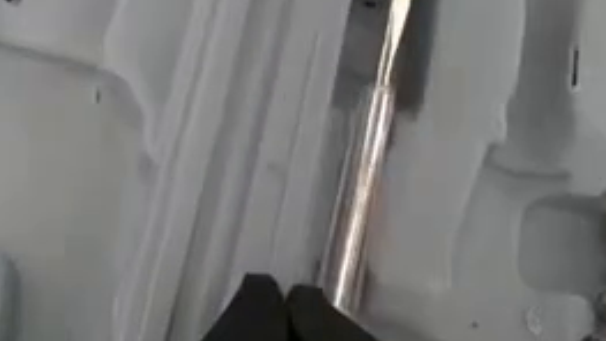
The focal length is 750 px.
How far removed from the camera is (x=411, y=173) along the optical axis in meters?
0.138

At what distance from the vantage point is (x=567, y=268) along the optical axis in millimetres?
148

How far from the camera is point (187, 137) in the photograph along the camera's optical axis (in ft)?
0.375

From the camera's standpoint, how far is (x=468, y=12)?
0.150 metres

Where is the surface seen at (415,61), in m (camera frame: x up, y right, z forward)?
(0.021, 0.021, 0.146)

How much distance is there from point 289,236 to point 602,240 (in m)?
0.070

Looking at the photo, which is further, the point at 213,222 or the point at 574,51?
the point at 574,51

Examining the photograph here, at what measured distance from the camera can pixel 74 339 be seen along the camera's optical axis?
0.123 m

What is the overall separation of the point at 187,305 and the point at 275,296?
0.016m

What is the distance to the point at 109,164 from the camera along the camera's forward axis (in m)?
0.133

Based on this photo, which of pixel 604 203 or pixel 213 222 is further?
pixel 604 203

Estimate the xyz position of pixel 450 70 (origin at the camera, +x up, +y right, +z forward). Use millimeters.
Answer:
(19, 27, 146)

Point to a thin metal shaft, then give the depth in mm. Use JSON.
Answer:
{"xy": [362, 127], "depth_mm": 137}

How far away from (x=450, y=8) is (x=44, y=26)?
0.078m

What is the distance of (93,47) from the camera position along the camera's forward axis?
5.43 inches

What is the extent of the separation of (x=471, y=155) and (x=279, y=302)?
0.060m

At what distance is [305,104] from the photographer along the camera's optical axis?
0.120m
